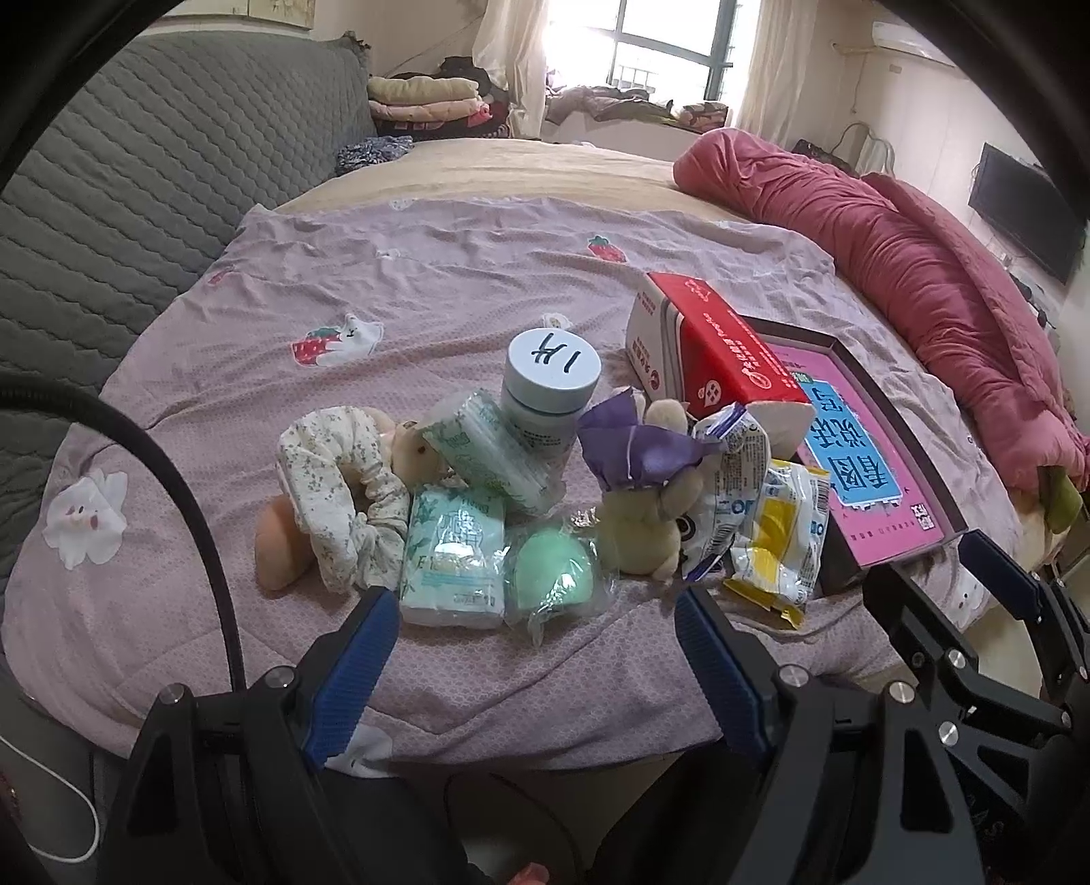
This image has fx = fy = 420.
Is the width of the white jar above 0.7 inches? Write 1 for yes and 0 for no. 1
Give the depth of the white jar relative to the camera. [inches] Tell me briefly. Roughly 7.8 inches.
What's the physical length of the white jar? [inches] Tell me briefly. About 2.5 inches.
